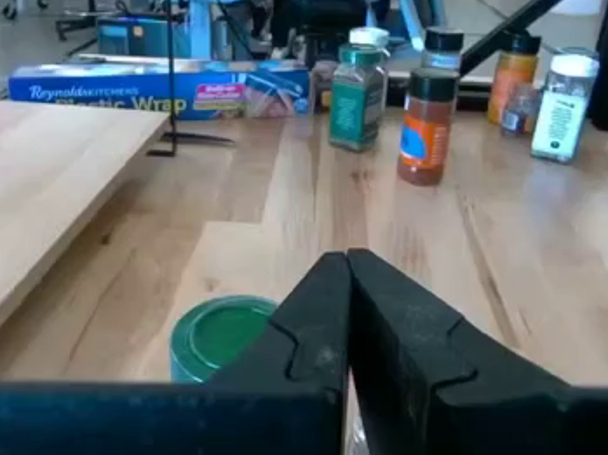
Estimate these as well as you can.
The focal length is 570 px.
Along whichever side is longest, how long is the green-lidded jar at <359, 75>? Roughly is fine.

Approximately 11 centimeters.

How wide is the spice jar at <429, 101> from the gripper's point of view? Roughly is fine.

Approximately 4 centimeters.

